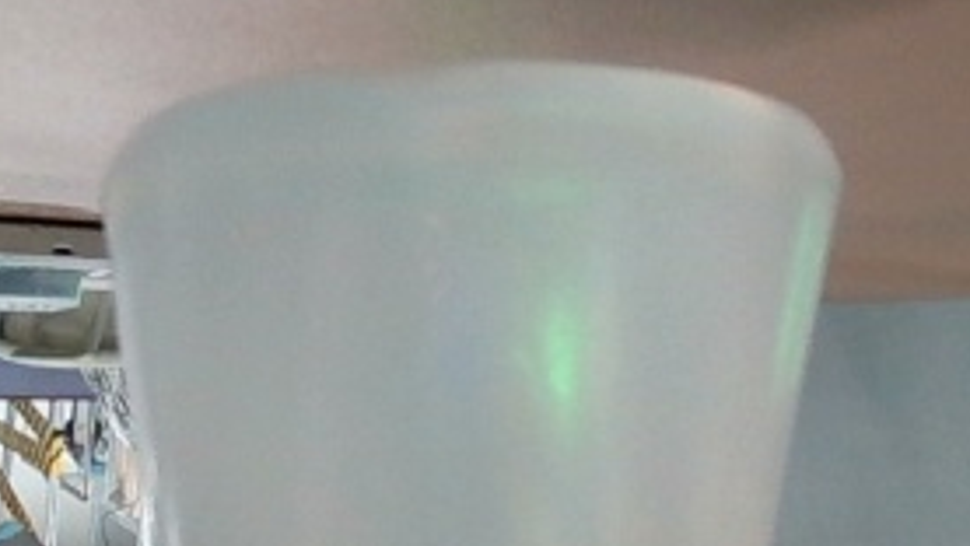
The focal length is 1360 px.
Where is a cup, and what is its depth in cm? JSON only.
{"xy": [470, 327], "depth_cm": 10.3}
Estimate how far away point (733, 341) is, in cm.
11.2
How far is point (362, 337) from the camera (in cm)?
10.4
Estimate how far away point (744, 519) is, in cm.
11.5
